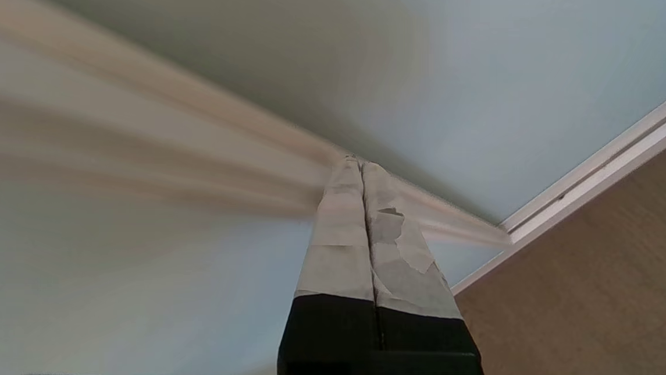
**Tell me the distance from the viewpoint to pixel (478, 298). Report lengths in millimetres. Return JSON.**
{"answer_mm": 801}

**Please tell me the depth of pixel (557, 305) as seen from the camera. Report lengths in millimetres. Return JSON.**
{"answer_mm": 740}

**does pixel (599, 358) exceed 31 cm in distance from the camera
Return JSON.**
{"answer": true}

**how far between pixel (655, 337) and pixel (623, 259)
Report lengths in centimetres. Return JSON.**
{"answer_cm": 13.9}

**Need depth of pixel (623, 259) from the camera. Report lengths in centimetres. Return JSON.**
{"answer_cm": 71.4}

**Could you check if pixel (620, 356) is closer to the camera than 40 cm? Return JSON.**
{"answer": false}

